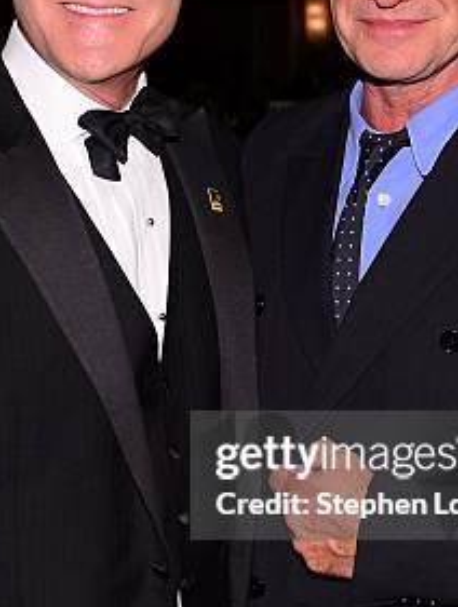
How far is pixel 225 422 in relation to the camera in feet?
7.24

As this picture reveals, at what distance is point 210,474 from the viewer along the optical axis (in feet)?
7.10

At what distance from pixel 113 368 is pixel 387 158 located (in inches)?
21.2

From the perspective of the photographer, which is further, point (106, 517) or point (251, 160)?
point (251, 160)

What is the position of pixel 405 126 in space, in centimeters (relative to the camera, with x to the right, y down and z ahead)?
(23, -23, 235)

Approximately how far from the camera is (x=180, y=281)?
2.18 meters

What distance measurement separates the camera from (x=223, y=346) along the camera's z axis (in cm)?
221

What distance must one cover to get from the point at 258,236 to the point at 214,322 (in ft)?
0.74

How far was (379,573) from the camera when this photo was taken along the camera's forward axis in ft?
6.99

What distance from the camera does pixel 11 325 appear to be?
1.98 metres

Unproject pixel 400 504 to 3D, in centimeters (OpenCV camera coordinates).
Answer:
(20, 23, 214)

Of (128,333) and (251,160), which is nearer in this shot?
(128,333)

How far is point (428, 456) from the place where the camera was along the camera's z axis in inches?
85.3

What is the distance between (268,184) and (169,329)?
385 millimetres

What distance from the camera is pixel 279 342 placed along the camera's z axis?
7.50 feet

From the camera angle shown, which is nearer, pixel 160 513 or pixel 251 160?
pixel 160 513

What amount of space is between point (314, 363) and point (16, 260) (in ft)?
1.41

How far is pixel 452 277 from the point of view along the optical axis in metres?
2.20

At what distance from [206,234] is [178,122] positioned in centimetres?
14

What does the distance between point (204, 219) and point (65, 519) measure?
45 cm

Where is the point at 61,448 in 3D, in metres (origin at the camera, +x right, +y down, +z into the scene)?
(-0.18, 0.16, 2.00)
